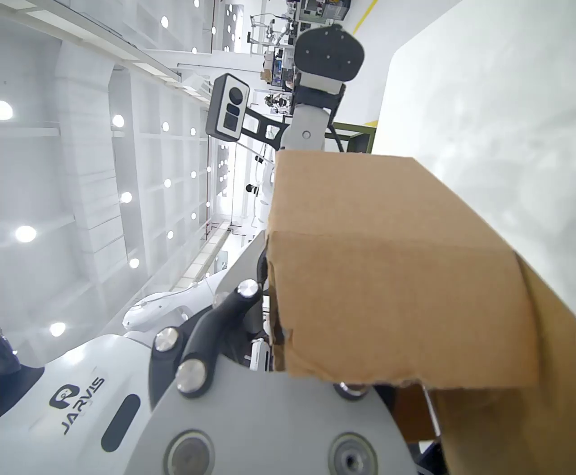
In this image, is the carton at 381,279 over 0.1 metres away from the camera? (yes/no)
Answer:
No
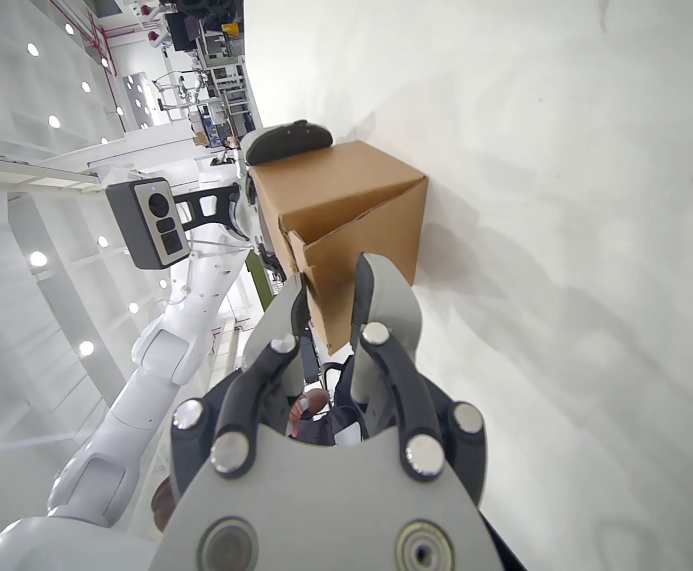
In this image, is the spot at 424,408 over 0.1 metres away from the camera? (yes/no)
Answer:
No
